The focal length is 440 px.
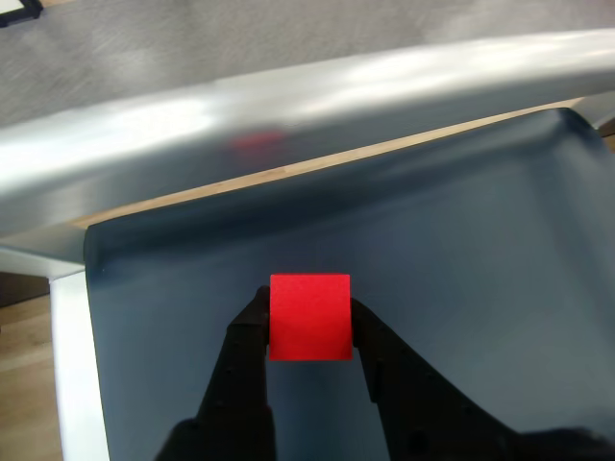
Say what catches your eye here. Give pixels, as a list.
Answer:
- red cube (309, 315)
- broad silvery metal rail (288, 106)
- dark mat (461, 289)

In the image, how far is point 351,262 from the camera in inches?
8.67

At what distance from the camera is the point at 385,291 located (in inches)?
8.45

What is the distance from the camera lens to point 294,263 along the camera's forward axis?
0.220 metres
